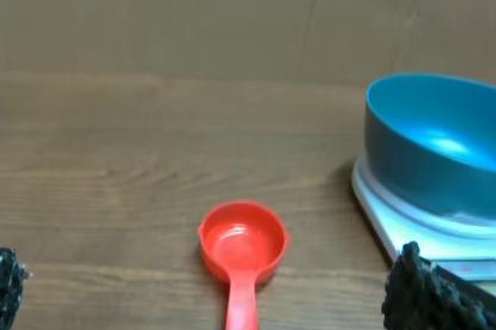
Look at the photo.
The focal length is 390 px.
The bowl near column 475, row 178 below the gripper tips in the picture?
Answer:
no
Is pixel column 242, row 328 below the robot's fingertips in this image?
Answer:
yes
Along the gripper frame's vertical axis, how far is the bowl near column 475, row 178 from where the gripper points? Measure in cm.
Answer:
down 7
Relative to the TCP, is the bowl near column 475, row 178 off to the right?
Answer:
yes
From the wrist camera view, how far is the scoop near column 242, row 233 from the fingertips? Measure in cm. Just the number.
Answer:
22
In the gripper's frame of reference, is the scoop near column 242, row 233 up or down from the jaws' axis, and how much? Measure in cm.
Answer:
down 14
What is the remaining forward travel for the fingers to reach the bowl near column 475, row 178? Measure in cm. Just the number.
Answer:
15
